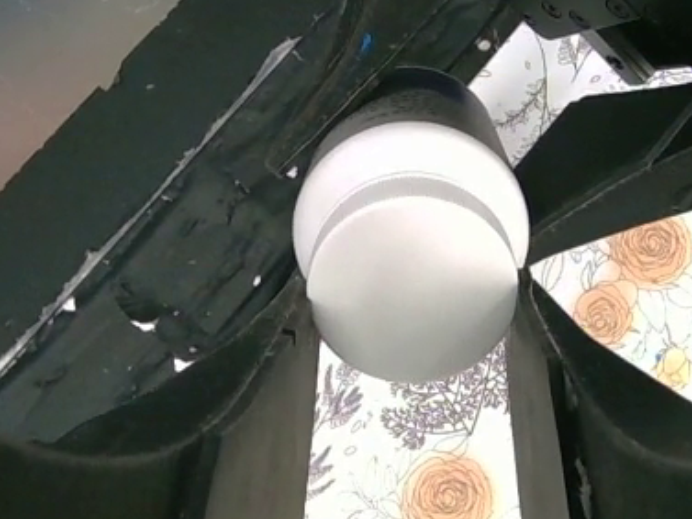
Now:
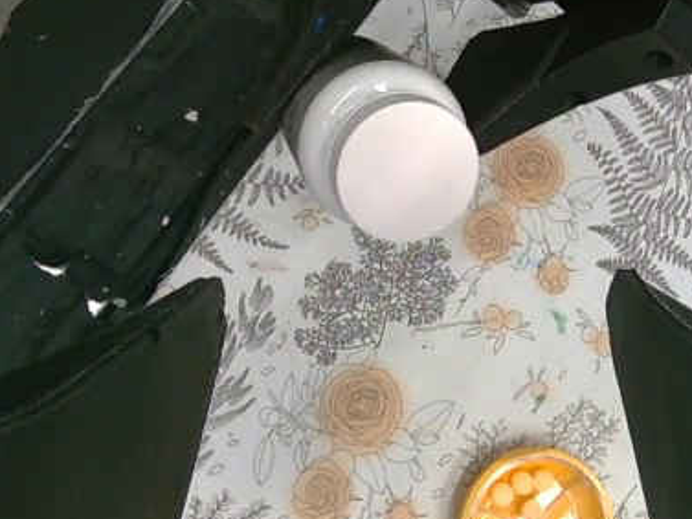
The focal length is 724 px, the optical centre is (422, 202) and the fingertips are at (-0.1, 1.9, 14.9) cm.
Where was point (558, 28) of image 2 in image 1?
[690, 97]
